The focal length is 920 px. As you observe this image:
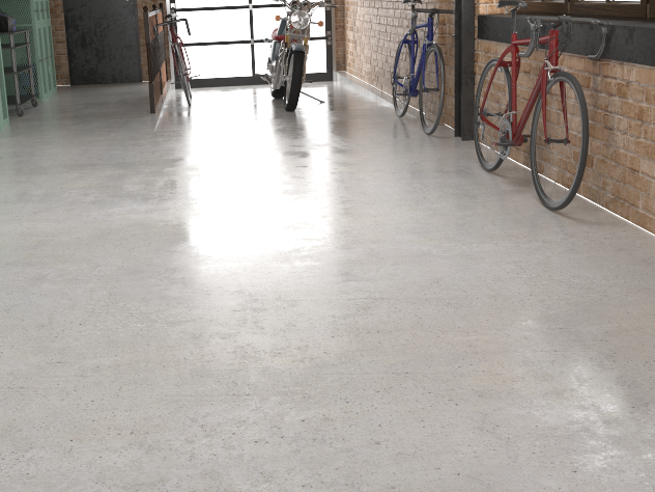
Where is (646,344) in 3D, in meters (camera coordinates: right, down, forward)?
(1.01, 0.31, 3.01)

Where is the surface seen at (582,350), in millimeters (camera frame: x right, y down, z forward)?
(801, 326, 2973)

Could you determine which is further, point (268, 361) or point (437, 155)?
point (437, 155)

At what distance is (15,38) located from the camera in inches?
408

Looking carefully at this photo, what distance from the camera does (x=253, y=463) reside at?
2309mm

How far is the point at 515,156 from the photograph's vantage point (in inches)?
236

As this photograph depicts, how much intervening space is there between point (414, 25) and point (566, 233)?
311cm

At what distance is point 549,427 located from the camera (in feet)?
8.12

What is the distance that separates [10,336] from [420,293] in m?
1.52

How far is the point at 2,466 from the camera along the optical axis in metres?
2.31

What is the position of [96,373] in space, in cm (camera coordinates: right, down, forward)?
(-73, 40, 286)

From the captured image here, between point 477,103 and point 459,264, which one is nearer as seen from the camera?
point 459,264

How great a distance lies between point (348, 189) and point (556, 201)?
4.07 ft

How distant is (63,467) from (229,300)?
50.9 inches

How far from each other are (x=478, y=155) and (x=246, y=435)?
3.81m

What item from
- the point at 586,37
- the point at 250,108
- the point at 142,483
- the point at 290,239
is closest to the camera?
the point at 142,483

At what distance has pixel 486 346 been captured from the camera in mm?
3019

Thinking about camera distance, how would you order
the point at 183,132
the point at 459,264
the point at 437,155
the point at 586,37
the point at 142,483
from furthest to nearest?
1. the point at 183,132
2. the point at 437,155
3. the point at 586,37
4. the point at 459,264
5. the point at 142,483

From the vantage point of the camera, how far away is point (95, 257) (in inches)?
162

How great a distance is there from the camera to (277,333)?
316 centimetres

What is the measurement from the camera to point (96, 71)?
1243 cm

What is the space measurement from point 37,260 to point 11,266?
0.13 m

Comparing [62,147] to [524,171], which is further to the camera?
[62,147]
